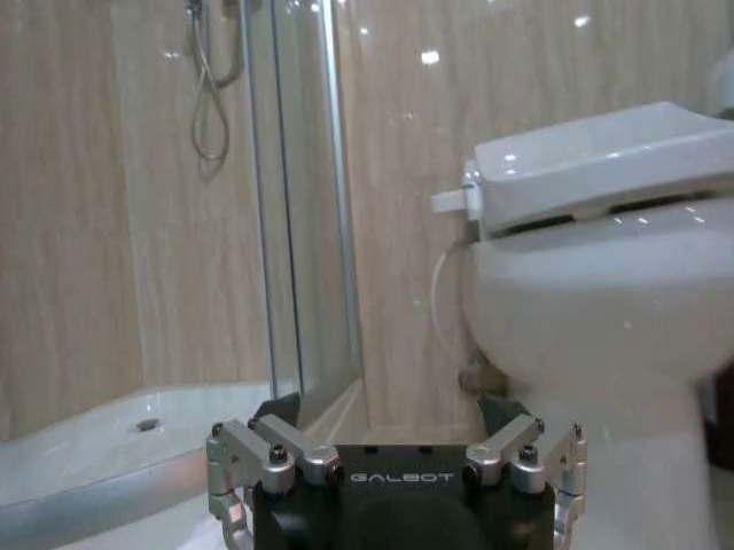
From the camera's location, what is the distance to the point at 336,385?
104.6 cm

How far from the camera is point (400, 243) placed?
1.238 meters

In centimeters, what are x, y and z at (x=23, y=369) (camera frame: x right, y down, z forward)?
(-99.8, 19.8, 107.1)

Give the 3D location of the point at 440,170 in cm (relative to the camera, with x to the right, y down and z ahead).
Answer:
(22.2, -26.0, 120.5)

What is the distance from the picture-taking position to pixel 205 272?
139.3 centimetres

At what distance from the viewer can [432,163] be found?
1210 millimetres

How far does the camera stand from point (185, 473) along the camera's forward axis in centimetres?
65.7

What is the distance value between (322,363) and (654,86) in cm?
110.4

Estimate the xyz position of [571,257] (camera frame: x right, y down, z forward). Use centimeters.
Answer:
(26.8, -2.1, 50.2)

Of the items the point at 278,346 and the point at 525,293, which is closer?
the point at 525,293

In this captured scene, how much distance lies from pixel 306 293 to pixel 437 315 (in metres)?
0.458

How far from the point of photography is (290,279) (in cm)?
88.0

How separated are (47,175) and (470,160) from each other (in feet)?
4.270

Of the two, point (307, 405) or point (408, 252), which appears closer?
point (307, 405)

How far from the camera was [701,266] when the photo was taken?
0.433 metres

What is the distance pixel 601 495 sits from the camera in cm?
57.6

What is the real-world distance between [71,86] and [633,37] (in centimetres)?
179.3

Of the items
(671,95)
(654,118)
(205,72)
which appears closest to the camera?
(654,118)

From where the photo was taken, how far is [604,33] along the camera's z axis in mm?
1100

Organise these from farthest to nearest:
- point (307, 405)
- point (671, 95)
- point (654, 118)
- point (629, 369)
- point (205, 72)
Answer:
point (205, 72)
point (671, 95)
point (307, 405)
point (654, 118)
point (629, 369)

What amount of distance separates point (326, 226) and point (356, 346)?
1.037ft

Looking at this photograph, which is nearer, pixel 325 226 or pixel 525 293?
pixel 525 293

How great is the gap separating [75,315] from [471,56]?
143.1 centimetres
